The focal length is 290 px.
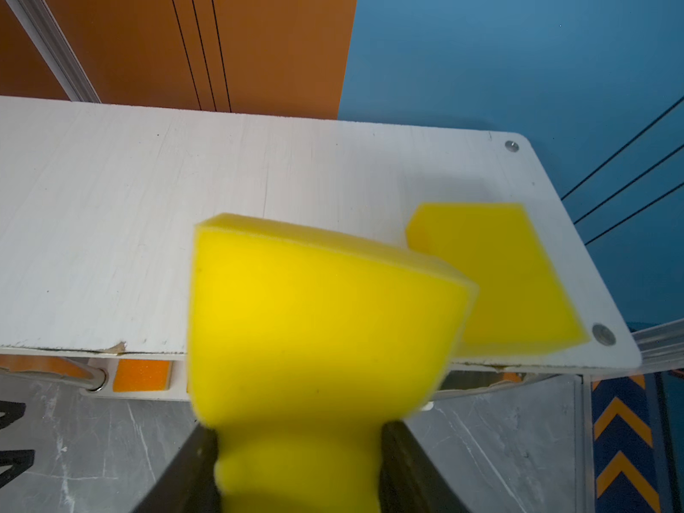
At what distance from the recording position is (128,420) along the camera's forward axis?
1.335ft

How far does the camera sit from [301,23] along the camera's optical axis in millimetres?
351

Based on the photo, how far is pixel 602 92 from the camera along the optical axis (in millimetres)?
314

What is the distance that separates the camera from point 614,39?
28.2cm

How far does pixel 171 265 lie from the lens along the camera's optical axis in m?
0.170

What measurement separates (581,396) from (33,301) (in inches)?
30.12

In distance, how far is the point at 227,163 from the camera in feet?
0.714

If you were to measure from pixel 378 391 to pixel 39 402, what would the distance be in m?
0.596

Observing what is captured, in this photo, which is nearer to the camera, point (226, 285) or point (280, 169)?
point (226, 285)

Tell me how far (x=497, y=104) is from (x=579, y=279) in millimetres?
222

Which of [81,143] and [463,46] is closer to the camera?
[81,143]

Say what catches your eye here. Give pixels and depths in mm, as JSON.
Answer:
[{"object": "held yellow sponge", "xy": [318, 319], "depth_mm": 71}]

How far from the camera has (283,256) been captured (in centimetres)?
6.7

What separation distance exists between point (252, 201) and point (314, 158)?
2.54 inches

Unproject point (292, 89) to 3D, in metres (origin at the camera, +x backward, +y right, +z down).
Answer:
(-0.427, -0.078, -0.237)

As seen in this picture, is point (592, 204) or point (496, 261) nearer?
point (496, 261)

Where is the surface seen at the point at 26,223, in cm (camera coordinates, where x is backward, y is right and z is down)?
(-16.5, -20.9, -2.0)

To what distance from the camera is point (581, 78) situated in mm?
310
